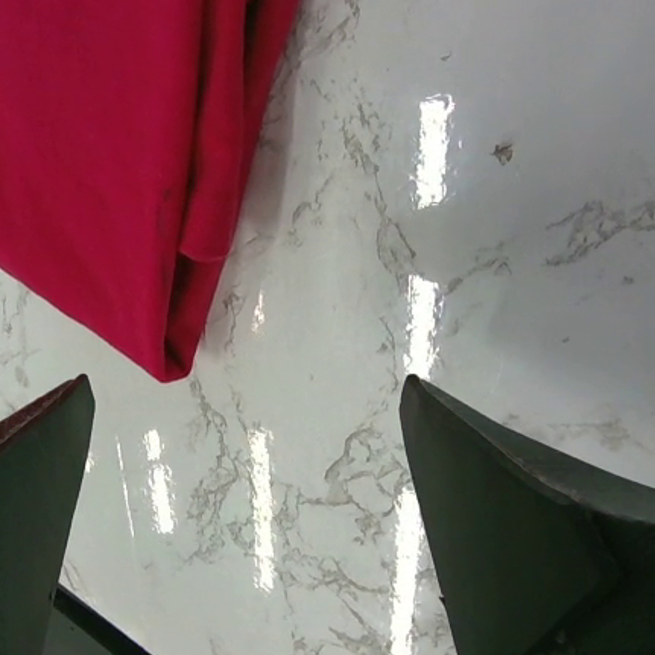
<question>In the left-right direction, how far is the red cloth @ (64,99) from the fingers? A rough figure will do. Reply in plain English.</question>
<answer>Close to 64 mm to the left.</answer>
<question>how far forward along the approach axis is the red cloth @ (64,99) relative to the finger tips
A rough figure will do. Reply in plain English.</question>
<answer>Approx. 115 mm.</answer>
